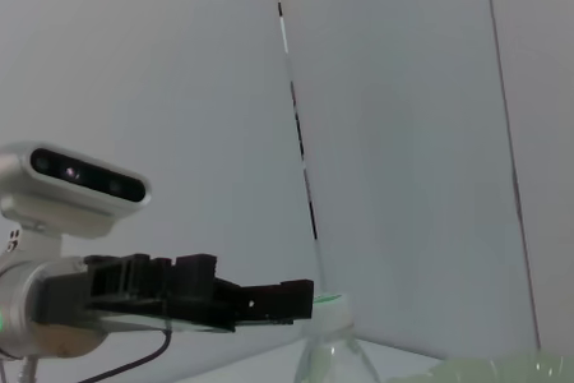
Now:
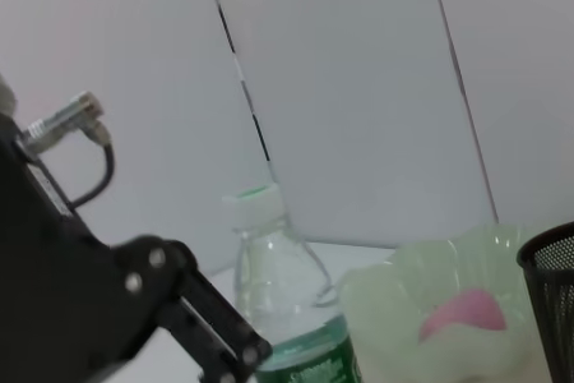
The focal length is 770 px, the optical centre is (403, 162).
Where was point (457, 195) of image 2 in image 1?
[501, 313]
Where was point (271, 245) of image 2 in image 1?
[333, 351]
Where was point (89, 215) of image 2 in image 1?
hidden
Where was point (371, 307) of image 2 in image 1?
out of view
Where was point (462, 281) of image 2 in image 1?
out of view
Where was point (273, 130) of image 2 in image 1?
[328, 221]
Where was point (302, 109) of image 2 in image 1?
[360, 205]
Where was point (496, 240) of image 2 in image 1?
[538, 367]
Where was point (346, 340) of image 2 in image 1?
out of view
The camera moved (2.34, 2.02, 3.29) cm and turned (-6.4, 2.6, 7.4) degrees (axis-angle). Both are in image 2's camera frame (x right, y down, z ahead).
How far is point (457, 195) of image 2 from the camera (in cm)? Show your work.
In image 1: (501, 313)
Lens distortion: small
With the camera's turn undone = (501, 313) rotated by (6.4, -2.6, -7.4) degrees = (477, 214)
Parallax in x = 477 - 457 = 20 px
Pixels from centre = 477 - 403 = 74 px
Depth = (focal length * move right - pixels from centre * move ahead) / parallax = (770 * 2.34 - 74 * 3.29) / 20 = (1801.8 - 243.46) / 20 = 1558.34 / 20 = 77.9 cm
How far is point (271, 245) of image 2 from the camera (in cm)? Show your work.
In image 1: (333, 351)
Lens distortion: small
With the camera's turn undone = (333, 351) rotated by (6.4, -2.6, -7.4) degrees = (319, 272)
Parallax in x = 319 - 271 = 48 px
Pixels from centre = 319 - 403 = -84 px
Depth = (focal length * move right - pixels from centre * move ahead) / parallax = (770 * 2.34 - (-84) * 3.29) / 48 = (1801.8 - (-276.36)) / 48 = 2078.16 / 48 = 43.3 cm
